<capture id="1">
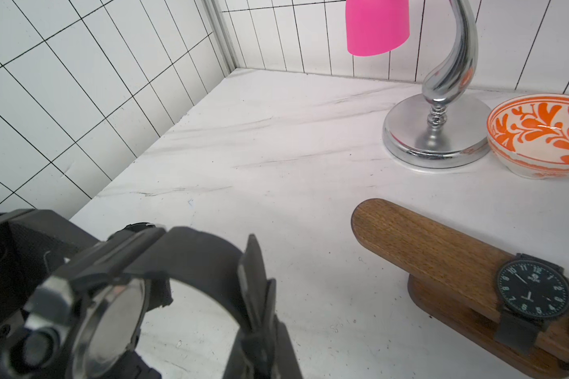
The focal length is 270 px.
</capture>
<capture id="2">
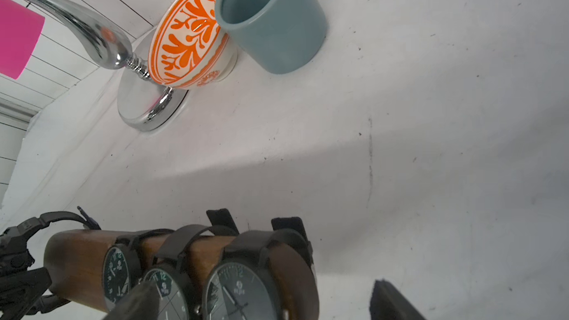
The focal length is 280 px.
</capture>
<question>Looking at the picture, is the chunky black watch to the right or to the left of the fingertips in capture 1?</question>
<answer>Right</answer>
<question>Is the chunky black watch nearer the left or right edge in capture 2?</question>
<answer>Left</answer>
